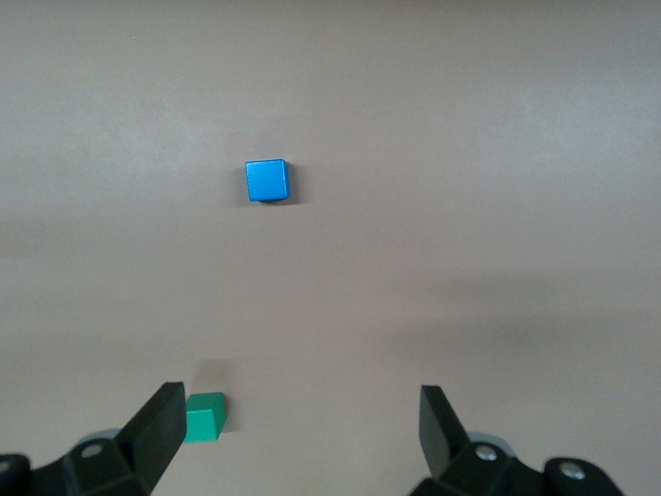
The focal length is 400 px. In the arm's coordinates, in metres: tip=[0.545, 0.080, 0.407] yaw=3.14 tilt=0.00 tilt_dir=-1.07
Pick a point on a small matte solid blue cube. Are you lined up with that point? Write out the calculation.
Small matte solid blue cube: at (266, 176)
Spot straight below the gripper: (323, 259)
Error right in the image ≈ -0.069 m
Error up in the image ≈ 0.115 m
Image right, in the arm's axes = (cos(yaw), sin(yaw)) = (cos(3.14), sin(3.14)) = (-1.000, 0.002)
Image up, in the arm's axes = (-sin(yaw), cos(yaw)) = (-0.002, -1.000)
Move = error right · image right + error up · image up = -0.069 · (-1.000, 0.002) + 0.115 · (-0.002, -1.000) = (0.069, -0.115) m
Goal = tip + move = (0.545, 0.080) + (0.069, -0.115) = (0.614, -0.035) m
Length of the move = √(0.069² + (-0.115)²) = 0.134 m
Lined up (within 0.02 m)? 0.134 ≥ 0.02, so no
